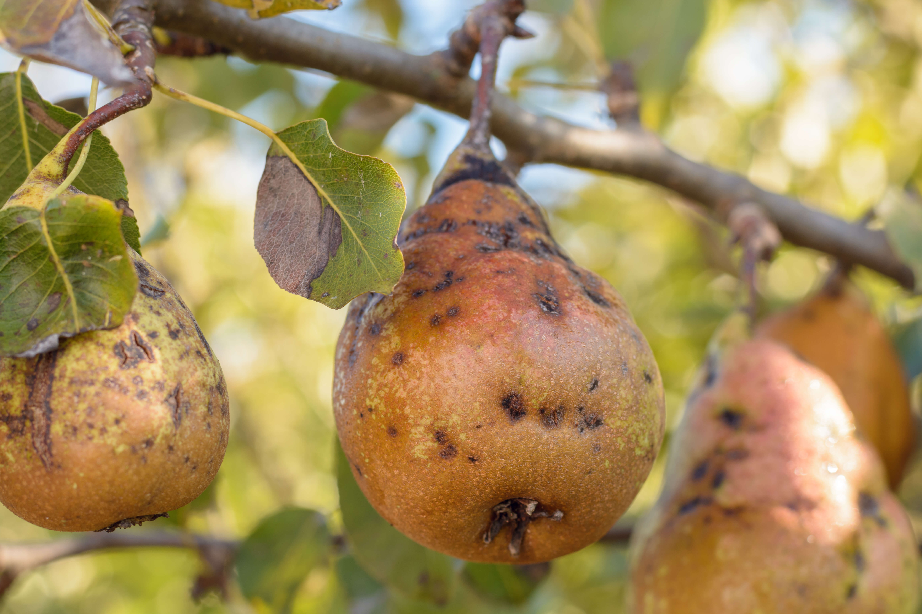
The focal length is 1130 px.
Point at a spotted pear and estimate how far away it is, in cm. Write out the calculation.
Pixel: (495, 376)
Endpoints: (484, 34), (525, 561)
Apparent span = √((525 - 484)² + (561 - 34)²) = 529 px
Real span ≈ 10.4 cm
Distance from the camera = focal length · real span / apparent span = 1130 · 10.4 / 529 = 22.2 cm
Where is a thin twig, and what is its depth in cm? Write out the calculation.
Pixel: (85, 145)
Endpoints: (59, 195), (98, 77)
Apparent span = √((98 - 59)² + (195 - 77)²) = 124 px
Real span ≈ 2.3 cm
Distance from the camera = focal length · real span / apparent span = 1130 · 2.3 / 124 = 21.0 cm
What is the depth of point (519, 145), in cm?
33.8
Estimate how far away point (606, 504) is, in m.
0.226
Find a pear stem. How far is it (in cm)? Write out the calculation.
Pixel: (485, 82)
Endpoints: (477, 146), (494, 16)
Apparent span = √((494 - 477)² + (146 - 16)²) = 131 px
Real span ≈ 3.0 cm
Distance from the camera = focal length · real span / apparent span = 1130 · 3.0 / 131 = 25.9 cm
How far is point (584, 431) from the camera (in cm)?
21.8
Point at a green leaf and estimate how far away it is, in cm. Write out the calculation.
Pixel: (327, 218)
Endpoints: (296, 124), (357, 296)
Apparent span = √((357 - 296)² + (296 - 124)²) = 182 px
Real span ≈ 3.7 cm
Distance from the camera = focal length · real span / apparent span = 1130 · 3.7 / 182 = 23.0 cm
